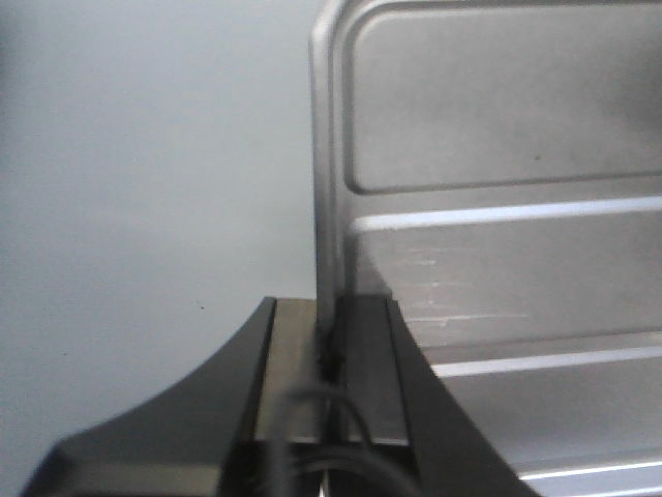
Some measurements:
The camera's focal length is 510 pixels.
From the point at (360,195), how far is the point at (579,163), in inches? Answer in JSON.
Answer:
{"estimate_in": 2}
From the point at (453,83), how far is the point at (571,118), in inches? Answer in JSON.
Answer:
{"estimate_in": 1}
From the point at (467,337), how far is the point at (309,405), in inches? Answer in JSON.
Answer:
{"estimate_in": 2}
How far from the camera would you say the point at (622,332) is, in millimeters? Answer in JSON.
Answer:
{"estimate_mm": 130}
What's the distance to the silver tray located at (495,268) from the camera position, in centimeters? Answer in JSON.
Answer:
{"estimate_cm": 12}
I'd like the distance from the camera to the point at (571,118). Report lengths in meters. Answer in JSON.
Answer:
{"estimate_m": 0.11}
